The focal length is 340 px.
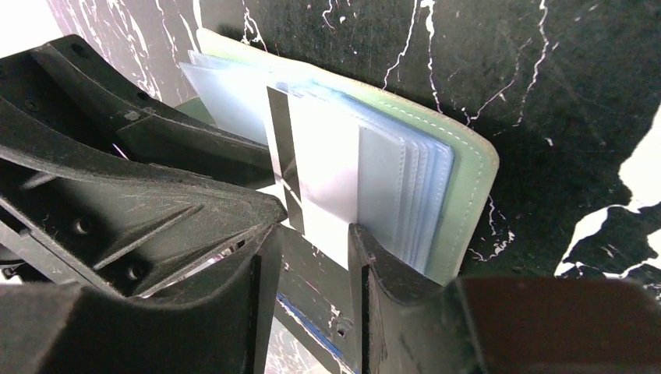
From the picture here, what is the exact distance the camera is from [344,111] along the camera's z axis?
0.122m

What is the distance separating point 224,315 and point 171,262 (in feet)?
0.326

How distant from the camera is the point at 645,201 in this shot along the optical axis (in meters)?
0.078

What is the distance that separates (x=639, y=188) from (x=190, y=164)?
0.168 meters

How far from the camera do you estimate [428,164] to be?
0.107 m

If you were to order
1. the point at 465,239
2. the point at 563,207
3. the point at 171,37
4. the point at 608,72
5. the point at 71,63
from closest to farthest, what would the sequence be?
the point at 608,72, the point at 563,207, the point at 465,239, the point at 71,63, the point at 171,37

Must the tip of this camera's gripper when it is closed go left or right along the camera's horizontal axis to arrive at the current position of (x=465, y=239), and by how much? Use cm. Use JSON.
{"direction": "right", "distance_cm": 5.3}

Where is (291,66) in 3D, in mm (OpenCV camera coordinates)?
(-16, -49, 135)

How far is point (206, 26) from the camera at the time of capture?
0.577 feet

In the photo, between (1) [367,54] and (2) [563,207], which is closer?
(2) [563,207]

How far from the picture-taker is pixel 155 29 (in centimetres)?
22.2

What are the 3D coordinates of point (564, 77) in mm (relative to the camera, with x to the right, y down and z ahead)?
(54, -26, 77)

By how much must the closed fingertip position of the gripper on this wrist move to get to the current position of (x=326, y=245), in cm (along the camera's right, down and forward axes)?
(0.5, 1.1, 2.8)

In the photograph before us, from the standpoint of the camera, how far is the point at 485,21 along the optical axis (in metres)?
0.083

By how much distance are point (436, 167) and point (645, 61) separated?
0.171 feet

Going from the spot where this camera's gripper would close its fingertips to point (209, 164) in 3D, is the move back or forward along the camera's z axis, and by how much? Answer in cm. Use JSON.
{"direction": "forward", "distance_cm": 1.9}

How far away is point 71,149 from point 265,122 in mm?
75

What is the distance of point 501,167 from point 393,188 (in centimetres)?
3.8

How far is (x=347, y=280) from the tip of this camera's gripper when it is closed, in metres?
0.068

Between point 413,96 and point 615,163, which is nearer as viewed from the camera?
point 615,163

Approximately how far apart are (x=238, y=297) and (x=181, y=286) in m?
0.013

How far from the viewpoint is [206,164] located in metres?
0.168

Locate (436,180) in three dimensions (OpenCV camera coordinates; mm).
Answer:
(34, -3, 108)

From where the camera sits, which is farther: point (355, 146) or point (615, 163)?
point (355, 146)

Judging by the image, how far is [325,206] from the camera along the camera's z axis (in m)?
0.159

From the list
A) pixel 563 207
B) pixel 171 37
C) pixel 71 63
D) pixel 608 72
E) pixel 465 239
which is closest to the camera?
pixel 608 72

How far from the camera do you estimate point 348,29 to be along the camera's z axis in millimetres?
114
